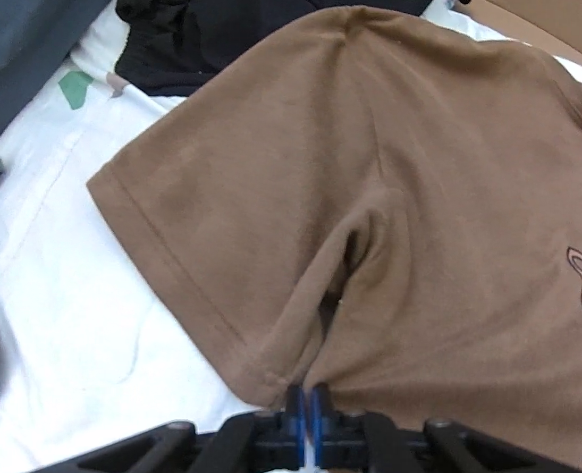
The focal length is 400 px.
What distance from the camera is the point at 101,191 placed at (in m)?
0.195

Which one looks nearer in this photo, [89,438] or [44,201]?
[89,438]

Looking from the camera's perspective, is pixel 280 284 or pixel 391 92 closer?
pixel 280 284

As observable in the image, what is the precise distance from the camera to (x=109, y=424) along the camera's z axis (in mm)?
162

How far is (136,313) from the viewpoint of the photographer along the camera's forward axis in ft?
0.603

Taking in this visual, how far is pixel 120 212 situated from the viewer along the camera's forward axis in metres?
0.191

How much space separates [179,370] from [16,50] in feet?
0.960

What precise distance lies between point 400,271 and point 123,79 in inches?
8.97

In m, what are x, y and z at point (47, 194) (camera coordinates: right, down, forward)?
(-0.157, -0.033, 0.224)

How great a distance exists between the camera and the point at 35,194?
227 mm

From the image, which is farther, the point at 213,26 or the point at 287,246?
the point at 213,26

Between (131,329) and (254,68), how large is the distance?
0.504 feet

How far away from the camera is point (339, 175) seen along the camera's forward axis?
197mm

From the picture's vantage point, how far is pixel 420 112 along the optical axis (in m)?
0.217

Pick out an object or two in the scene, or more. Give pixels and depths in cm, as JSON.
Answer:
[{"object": "brown T-shirt", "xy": [414, 193], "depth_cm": 19.3}]

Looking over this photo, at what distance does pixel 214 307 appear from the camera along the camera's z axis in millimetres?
173

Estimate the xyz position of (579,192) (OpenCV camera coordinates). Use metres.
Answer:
(0.179, -0.036, 0.203)

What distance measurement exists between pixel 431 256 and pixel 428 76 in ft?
0.416
